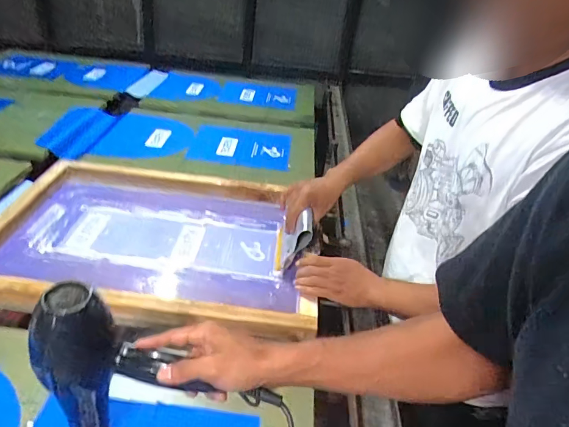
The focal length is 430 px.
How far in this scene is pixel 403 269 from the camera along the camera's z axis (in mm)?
816

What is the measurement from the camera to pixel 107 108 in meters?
1.789

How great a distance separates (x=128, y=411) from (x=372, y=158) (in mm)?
647

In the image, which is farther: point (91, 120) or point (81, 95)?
point (81, 95)

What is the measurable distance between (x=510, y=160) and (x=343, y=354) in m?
0.337

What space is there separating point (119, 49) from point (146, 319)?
2193 millimetres

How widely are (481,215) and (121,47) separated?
2393 millimetres

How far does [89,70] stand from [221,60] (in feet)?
2.918

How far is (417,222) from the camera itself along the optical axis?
2.649 ft

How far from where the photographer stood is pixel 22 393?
597 mm

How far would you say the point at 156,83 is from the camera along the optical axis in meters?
1.797

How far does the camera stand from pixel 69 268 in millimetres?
821

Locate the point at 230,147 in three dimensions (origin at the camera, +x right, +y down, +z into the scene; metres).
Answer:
(-0.167, -0.203, 1.322)

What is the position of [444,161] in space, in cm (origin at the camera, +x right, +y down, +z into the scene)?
(27.1, -8.9, 74.5)

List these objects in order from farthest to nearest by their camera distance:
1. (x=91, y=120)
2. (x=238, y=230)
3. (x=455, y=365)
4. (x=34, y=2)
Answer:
1. (x=34, y=2)
2. (x=91, y=120)
3. (x=238, y=230)
4. (x=455, y=365)

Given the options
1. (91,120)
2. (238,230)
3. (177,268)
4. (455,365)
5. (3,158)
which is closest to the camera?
(455,365)

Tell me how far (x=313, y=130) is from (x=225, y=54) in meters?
1.157

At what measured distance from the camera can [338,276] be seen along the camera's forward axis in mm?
758

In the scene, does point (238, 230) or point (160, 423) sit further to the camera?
point (238, 230)

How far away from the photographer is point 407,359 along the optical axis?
1.435 feet

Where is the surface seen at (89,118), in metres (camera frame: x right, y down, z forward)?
(-0.636, -0.310, 1.395)

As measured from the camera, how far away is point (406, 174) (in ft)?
3.149

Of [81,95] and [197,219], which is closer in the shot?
[197,219]
